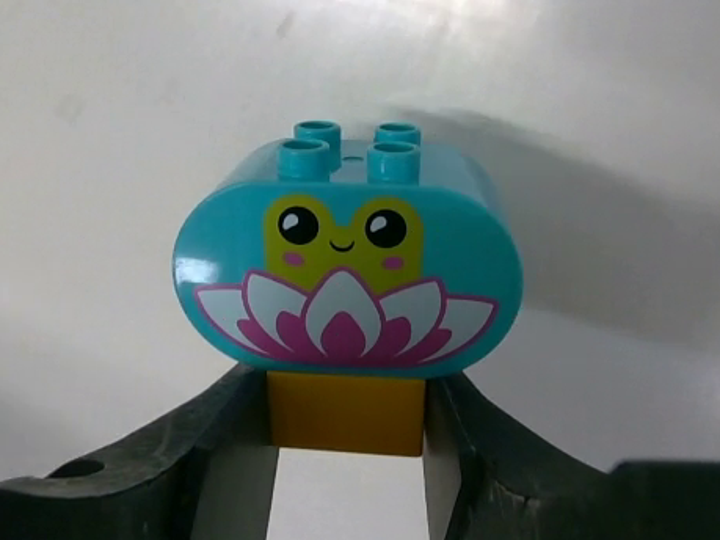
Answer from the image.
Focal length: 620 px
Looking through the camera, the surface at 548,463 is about 8 centimetres away.
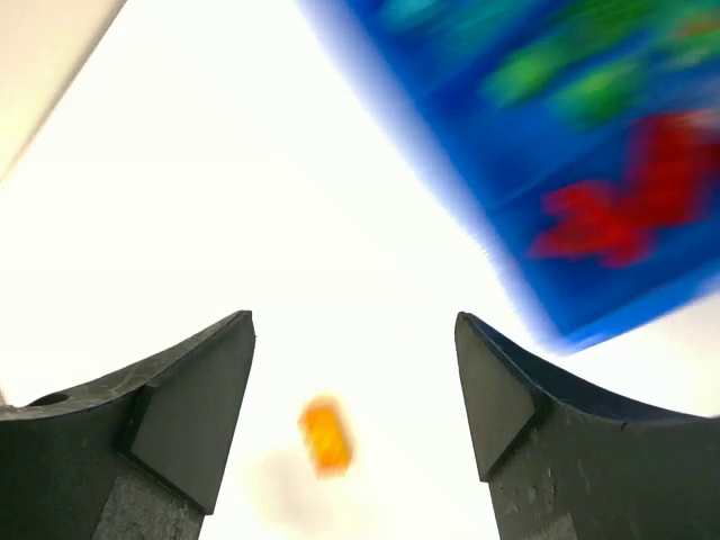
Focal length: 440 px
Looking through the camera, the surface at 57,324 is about 61 centimetres away.
